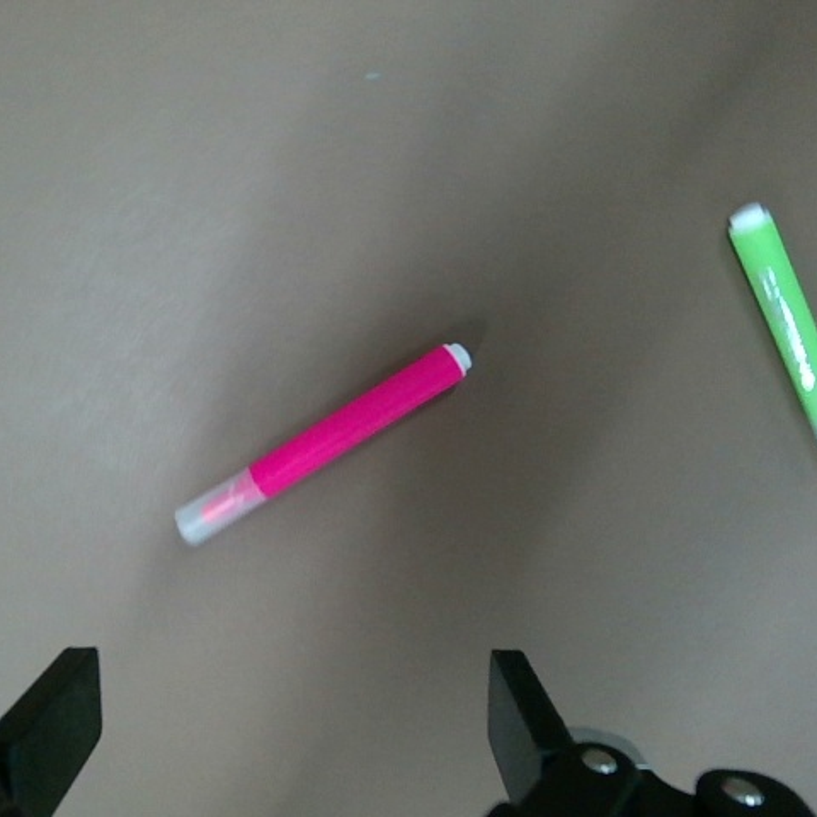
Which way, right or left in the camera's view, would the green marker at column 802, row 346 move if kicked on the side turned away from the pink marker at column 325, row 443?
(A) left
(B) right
(A)

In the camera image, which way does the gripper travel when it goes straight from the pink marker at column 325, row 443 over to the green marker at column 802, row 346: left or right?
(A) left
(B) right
(B)

